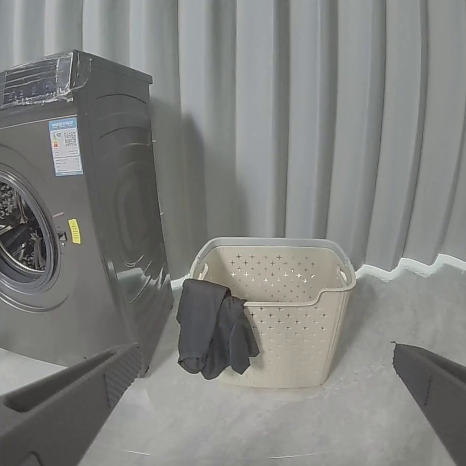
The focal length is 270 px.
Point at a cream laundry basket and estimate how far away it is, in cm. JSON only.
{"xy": [294, 285], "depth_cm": 82.7}
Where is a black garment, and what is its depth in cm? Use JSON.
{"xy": [217, 335], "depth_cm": 54.9}
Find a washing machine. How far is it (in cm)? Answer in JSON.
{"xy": [39, 212], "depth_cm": 50.0}
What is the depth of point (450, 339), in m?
0.80
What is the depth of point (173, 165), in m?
1.03
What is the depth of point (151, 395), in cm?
63.7
